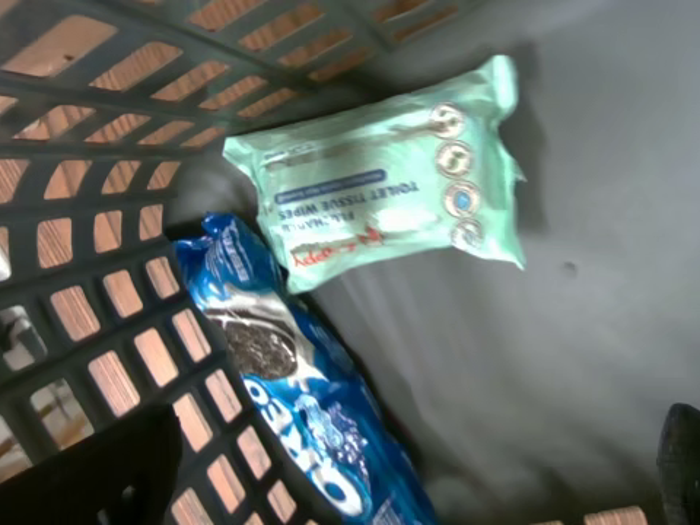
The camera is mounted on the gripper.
Input: Moving your eyes downward from the top of the picture, which do you hit first: the blue wrapper or the pale green packet at x=384, y=177?
Output: The pale green packet.
Input: Scanning this photo from top to bottom, which of the pale green packet at x=384, y=177 or the blue wrapper do you reach last?
Output: The blue wrapper.
